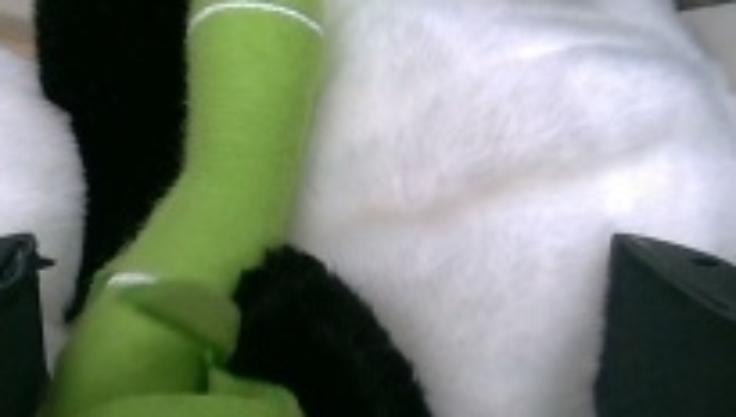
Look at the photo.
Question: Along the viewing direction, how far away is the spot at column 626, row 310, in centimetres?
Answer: I'd say 9.4 centimetres.

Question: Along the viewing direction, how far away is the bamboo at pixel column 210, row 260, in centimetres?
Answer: I'd say 10.0 centimetres.

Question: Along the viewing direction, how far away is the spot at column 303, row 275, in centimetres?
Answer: I'd say 10.6 centimetres.

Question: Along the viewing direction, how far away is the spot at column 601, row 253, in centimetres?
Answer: I'd say 11.3 centimetres.

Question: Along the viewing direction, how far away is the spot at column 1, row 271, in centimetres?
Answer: I'd say 8.3 centimetres.

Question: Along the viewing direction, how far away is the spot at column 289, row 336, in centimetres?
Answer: I'd say 10.4 centimetres.

